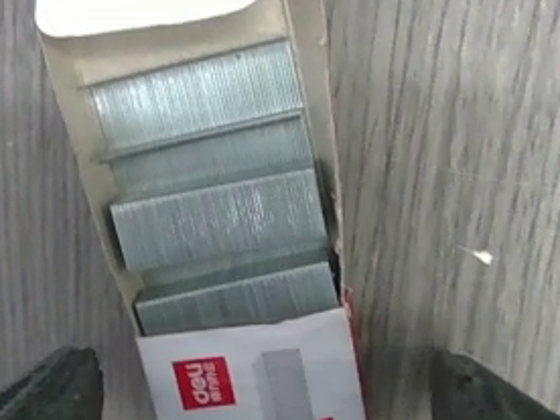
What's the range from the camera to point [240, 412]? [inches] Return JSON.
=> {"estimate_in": 5.6}
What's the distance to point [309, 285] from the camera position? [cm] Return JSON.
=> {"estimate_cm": 13.8}
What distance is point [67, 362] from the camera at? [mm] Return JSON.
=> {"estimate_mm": 134}
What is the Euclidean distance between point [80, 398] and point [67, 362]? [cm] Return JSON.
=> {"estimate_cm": 0.7}
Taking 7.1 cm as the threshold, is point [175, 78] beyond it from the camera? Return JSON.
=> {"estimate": true}
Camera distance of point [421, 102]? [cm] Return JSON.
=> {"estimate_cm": 13.8}
